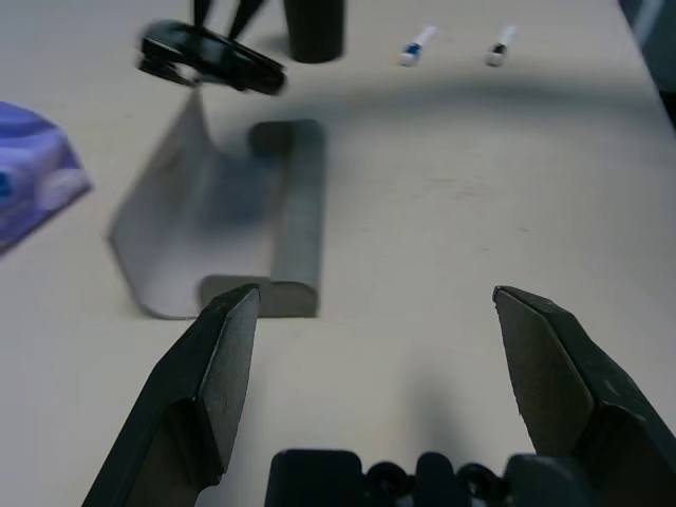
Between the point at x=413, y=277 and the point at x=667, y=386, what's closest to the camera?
the point at x=667, y=386
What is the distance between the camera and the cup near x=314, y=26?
0.40m
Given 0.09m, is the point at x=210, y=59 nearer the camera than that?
no
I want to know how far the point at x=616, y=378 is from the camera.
0.08m
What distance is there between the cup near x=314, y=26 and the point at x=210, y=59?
0.26m
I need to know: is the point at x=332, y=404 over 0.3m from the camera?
no
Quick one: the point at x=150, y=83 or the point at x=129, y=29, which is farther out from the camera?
the point at x=129, y=29
